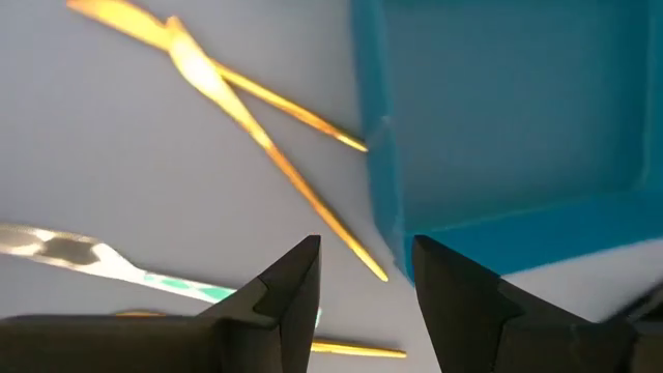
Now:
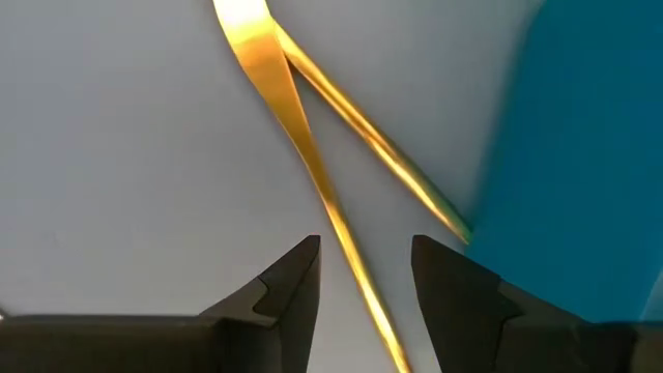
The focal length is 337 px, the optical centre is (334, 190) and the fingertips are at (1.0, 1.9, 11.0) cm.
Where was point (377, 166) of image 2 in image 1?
[309, 131]
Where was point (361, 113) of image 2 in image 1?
[287, 102]
